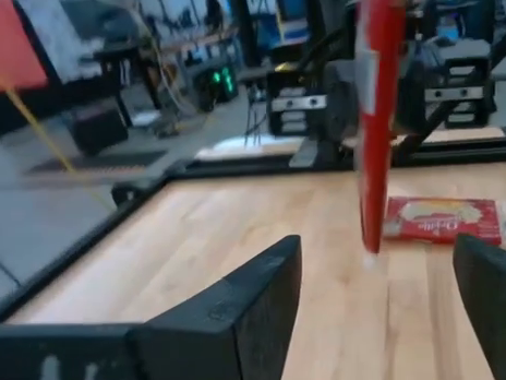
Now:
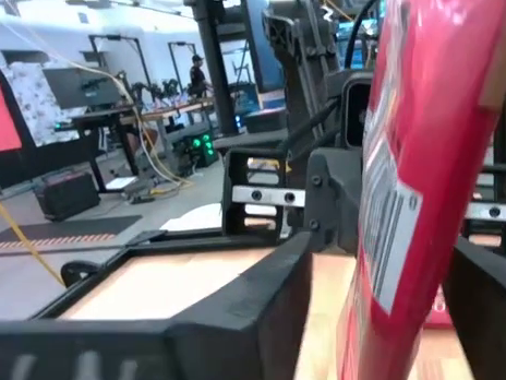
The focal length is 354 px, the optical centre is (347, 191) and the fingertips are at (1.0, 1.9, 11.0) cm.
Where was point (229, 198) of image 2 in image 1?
[269, 109]
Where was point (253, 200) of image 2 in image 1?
[287, 108]
